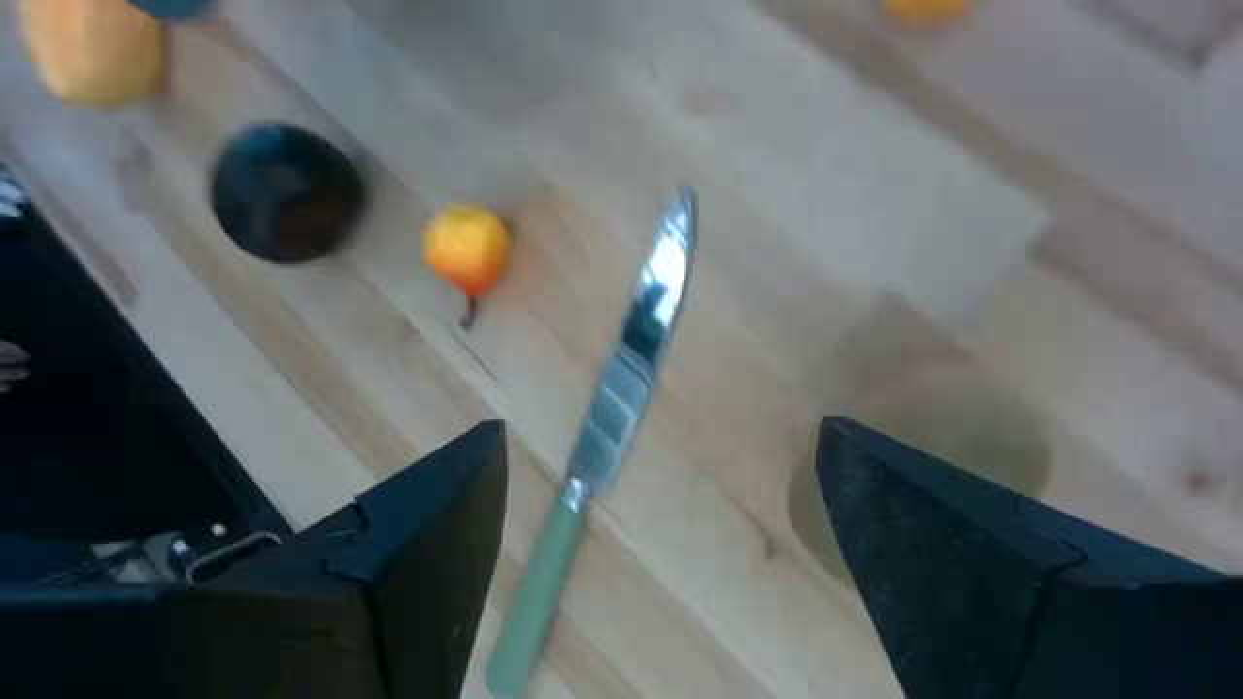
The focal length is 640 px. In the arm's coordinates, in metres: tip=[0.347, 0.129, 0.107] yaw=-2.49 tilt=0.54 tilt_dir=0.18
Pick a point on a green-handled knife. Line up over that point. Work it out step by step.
Green-handled knife: at (604, 420)
Where the gripper would land: (812, 367)
Gap right in the picture ≈ -0.074 m
Gap up in the picture ≈ -0.025 m
Picture right, in the arm's axes = (cos(yaw), sin(yaw)) = (cos(-2.49), sin(-2.49)) = (-0.795, -0.606)
Picture up, in the arm's axes = (-sin(yaw), cos(yaw)) = (0.606, -0.795)
Move = gap right * picture right + gap up * picture up = -0.074 * (-0.795, -0.606) + (-0.025) * (0.606, -0.795) = (0.044, 0.065) m
New position = tip + move = (0.347, 0.129) + (0.044, 0.065) = (0.391, 0.194) m
Length of the move = sqrt(0.044^2 + 0.065^2) = 0.078 m
Lined up before moving (within 0.02 m)? 0.078 >= 0.02, so no
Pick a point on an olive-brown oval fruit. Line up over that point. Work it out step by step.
Olive-brown oval fruit: at (975, 420)
Where the gripper would land: (812, 367)
Gap right in the picture ≈ 0.048 m
Gap up in the picture ≈ -0.013 m
Picture right, in the arm's axes = (cos(yaw), sin(yaw)) = (cos(-2.49), sin(-2.49)) = (-0.795, -0.606)
Picture up, in the arm's axes = (-sin(yaw), cos(yaw)) = (0.606, -0.795)
Move = gap right * picture right + gap up * picture up = 0.048 * (-0.795, -0.606) + (-0.013) * (0.606, -0.795) = (-0.046, -0.019) m
New position = tip + move = (0.347, 0.129) + (-0.046, -0.019) = (0.301, 0.110) m
Length of the move = sqrt((-0.046)^2 + (-0.019)^2) = 0.050 m
Lined up before moving (within 0.02 m)? 0.050 >= 0.02, so no
